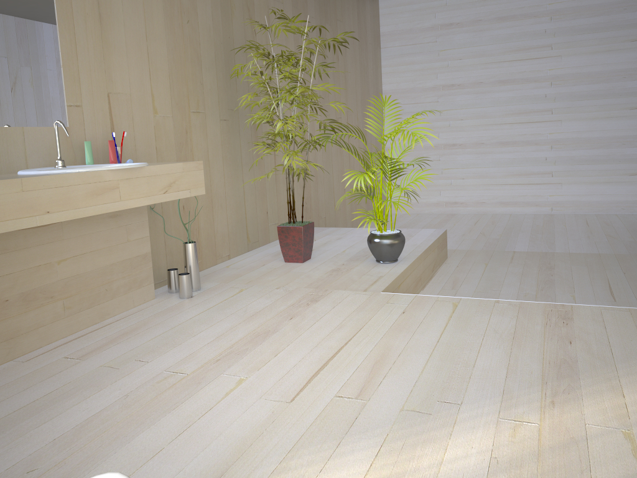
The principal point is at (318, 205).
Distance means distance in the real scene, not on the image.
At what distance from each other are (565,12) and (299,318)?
5.97 meters

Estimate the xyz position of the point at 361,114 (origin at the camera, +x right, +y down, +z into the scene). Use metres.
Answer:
(0.55, -1.16, 6.98)

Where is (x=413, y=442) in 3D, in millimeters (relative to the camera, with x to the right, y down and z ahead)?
(266, 659, 1536)

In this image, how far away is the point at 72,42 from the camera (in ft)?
9.12

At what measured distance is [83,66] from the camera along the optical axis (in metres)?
2.84

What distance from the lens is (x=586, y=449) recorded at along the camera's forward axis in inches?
57.5

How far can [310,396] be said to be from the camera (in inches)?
72.7

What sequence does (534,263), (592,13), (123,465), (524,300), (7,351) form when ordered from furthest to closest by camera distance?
1. (592,13)
2. (534,263)
3. (524,300)
4. (7,351)
5. (123,465)

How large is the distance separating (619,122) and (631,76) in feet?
1.79

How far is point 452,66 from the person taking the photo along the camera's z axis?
24.3 ft

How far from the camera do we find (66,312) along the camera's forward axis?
101 inches

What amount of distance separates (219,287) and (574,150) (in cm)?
542

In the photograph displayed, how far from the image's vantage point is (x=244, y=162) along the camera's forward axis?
4.33m

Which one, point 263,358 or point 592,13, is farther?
point 592,13

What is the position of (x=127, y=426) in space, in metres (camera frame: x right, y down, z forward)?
(-0.59, 0.68, 1.71)

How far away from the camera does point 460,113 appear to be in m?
7.45

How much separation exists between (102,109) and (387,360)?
1997mm

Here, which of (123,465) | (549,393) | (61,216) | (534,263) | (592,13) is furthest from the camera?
(592,13)

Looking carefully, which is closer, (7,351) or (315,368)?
(315,368)

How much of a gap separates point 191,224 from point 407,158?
470 centimetres

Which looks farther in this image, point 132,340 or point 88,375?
point 132,340

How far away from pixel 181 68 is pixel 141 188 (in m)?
1.40

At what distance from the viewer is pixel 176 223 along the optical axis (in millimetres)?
3547
